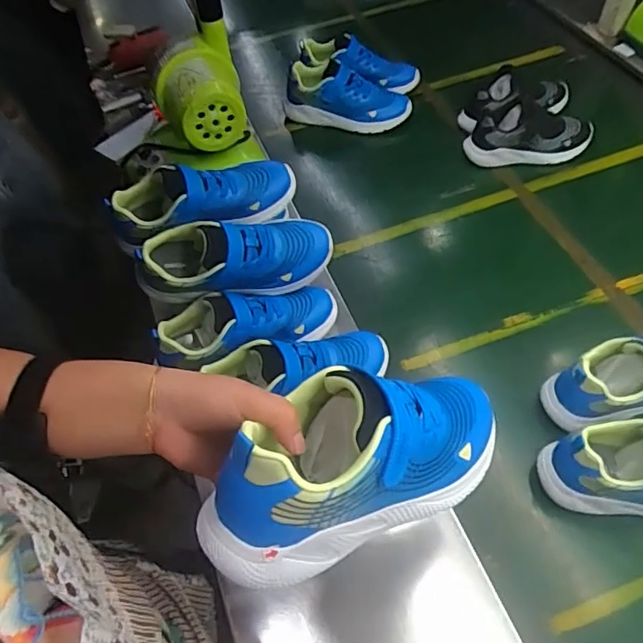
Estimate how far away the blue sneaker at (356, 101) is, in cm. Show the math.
Edge pixels: (287, 86), (412, 108)
True span across the view: about 24.8 cm
Apparent span = sqrt((412 - 287)^2 + (108 - 86)^2) = 127 px
Focal length: about 550 px
Distance from the camera = focal length * true span / apparent span = 550 * 24.8 / 127 = 107.4 cm
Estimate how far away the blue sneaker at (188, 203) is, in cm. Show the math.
Edge pixels: (111, 217), (294, 174)
True span across the view: about 25.0 cm
Apparent span = sqrt((294 - 111)^2 + (217 - 174)^2) = 188 px
Distance from the camera = focal length * true span / apparent span = 550 * 25.0 / 188 = 73.1 cm
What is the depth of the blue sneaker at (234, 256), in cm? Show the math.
Edge pixels: (135, 267), (333, 250)
True span across the view: about 25.1 cm
Apparent span = sqrt((333 - 135)^2 + (267 - 250)^2) = 199 px
Distance from the camera = focal length * true span / apparent span = 550 * 25.1 / 199 = 69.4 cm
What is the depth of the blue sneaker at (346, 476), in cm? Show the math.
Edge pixels: (197, 536), (485, 392)
True span across the view: about 21.9 cm
Apparent span = sqrt((485 - 197)^2 + (536 - 392)^2) = 322 px
Distance from the camera = focal length * true span / apparent span = 550 * 21.9 / 322 = 37.4 cm
